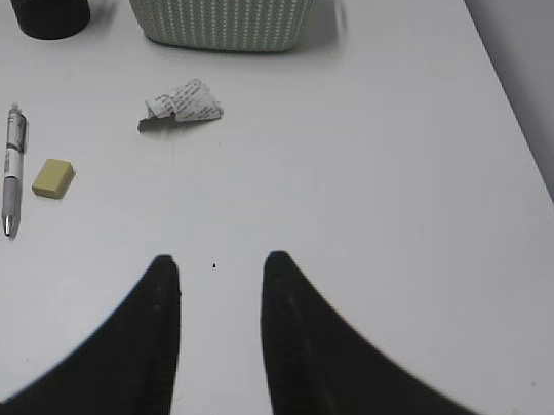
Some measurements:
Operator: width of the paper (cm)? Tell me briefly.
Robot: For the paper, the width is 3.1 centimeters.
